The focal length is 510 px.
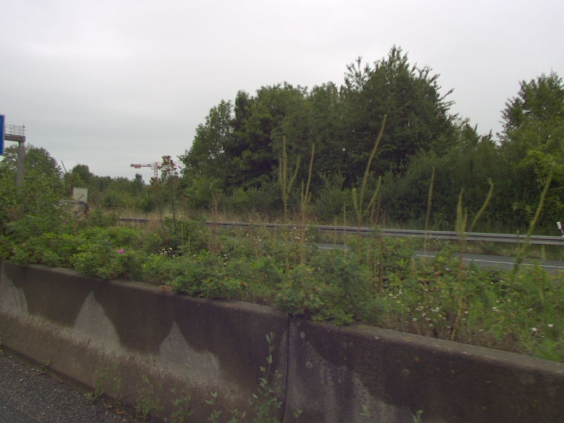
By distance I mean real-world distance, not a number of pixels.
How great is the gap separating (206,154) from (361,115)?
19.8 meters

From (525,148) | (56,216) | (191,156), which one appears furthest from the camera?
(191,156)

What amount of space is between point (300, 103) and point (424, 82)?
37.5 feet

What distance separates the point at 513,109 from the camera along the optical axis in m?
30.1

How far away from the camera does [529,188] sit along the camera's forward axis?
21.6m

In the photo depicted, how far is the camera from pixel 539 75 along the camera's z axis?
28.3m

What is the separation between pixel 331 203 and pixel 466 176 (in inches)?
295

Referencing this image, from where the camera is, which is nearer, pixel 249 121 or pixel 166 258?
pixel 166 258

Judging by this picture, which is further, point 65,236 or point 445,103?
point 445,103

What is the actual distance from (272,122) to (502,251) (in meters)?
25.1

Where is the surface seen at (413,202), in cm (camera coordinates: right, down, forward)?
(642, -46, 2487)

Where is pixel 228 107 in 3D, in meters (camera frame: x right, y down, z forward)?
(-5.07, -9.52, 47.05)

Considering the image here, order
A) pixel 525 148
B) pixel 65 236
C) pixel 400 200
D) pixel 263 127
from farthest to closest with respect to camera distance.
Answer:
pixel 263 127
pixel 400 200
pixel 525 148
pixel 65 236

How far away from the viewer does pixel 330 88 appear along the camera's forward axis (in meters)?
51.2

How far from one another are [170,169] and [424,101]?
27.8m

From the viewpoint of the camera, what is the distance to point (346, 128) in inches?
1290

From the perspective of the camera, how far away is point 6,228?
621cm

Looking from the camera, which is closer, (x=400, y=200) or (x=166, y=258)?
(x=166, y=258)

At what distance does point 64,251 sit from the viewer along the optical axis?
200 inches

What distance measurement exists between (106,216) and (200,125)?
41.9m

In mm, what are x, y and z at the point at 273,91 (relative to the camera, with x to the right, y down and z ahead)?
(-747, -10214, 43969)

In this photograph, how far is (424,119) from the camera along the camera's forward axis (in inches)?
1236

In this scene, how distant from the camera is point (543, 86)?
2848cm
